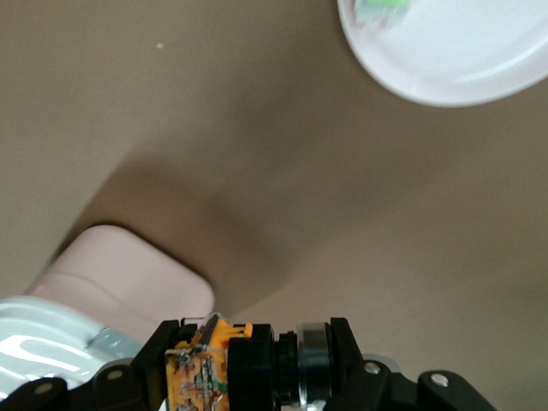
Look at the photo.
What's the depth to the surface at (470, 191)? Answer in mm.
334 millimetres
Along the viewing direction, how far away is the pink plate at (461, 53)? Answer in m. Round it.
0.26 metres
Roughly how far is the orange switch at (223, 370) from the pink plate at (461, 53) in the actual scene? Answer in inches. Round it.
11 inches
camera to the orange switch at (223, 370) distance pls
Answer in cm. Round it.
13 centimetres
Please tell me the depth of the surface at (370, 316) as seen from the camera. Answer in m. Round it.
0.48 metres
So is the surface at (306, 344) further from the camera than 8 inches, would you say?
No
